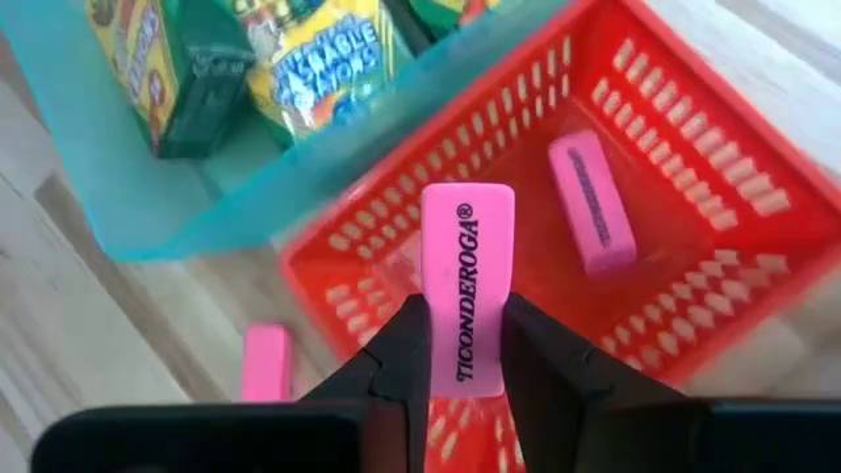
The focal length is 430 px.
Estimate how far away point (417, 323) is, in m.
0.09
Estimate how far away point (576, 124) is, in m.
0.19
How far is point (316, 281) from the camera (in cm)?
15.8
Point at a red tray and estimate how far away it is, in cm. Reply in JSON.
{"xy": [683, 197], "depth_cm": 17.1}
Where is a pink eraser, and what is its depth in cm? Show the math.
Position in the image: (467, 281)
Endpoints: (467, 183), (467, 397)
Span in the image = 397 - 183 = 214 px
Real span ≈ 5.1 cm
Distance from the camera = focal length · real span / span in the image = 430 · 5.1 / 214 = 10.2 cm
